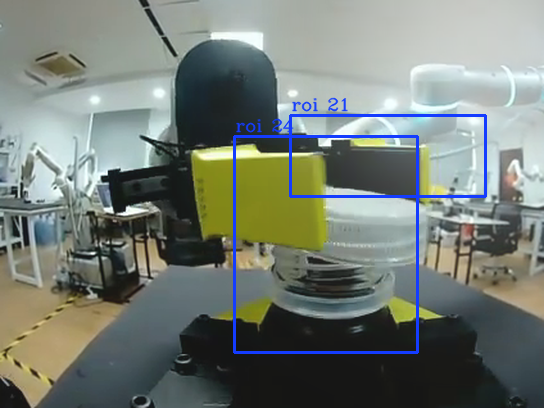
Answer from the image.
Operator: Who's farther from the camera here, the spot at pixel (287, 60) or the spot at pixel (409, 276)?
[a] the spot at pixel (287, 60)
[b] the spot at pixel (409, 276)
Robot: a
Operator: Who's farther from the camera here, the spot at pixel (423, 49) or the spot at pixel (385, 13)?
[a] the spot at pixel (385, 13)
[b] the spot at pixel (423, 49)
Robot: b
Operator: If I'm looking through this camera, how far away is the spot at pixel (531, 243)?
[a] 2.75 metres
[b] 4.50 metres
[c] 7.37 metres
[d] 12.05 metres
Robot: a
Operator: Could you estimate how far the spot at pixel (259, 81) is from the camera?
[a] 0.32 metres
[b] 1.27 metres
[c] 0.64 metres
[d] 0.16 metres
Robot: d
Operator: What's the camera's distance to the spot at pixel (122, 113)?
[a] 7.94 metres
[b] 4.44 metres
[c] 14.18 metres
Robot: b
